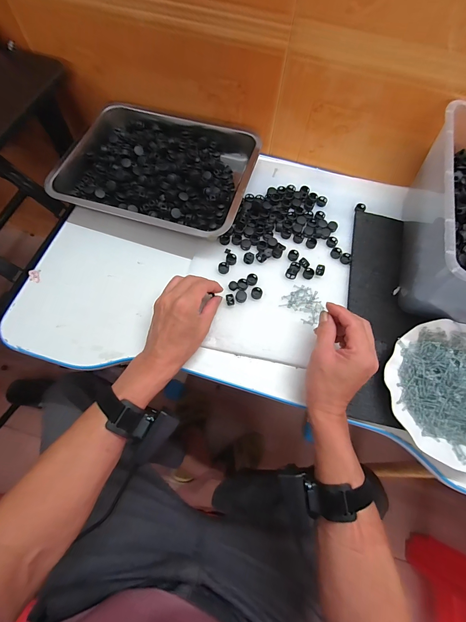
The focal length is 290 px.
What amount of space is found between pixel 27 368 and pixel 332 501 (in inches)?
42.70

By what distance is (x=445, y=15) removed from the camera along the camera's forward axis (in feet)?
1.151

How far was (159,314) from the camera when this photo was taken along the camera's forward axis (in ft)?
1.223

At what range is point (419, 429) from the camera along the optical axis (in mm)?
366

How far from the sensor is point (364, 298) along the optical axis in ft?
1.474

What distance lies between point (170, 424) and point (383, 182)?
1.789 feet

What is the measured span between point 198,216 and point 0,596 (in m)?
0.481

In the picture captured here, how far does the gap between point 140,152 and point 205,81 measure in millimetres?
163

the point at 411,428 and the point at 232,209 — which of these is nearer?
the point at 411,428

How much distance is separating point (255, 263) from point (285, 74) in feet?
0.954

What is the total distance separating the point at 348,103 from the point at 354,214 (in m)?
0.169

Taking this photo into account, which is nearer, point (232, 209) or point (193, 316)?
point (193, 316)

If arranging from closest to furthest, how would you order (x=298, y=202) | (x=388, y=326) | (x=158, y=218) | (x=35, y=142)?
(x=388, y=326), (x=158, y=218), (x=298, y=202), (x=35, y=142)

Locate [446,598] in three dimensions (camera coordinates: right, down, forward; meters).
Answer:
(0.528, 0.711, 0.728)

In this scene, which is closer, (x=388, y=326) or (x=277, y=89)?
(x=388, y=326)

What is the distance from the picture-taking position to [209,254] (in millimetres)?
475

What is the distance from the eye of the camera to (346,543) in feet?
1.025

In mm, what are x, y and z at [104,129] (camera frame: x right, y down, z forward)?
(-244, -343, 555)

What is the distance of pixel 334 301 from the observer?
45.1 cm

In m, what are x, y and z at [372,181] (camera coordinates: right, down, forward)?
(0.260, -0.242, 0.548)

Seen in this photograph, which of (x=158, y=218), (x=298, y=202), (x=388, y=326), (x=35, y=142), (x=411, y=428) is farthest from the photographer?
(x=35, y=142)

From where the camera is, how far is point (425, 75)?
16.01 inches

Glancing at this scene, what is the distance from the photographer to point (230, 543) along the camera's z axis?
46.8cm
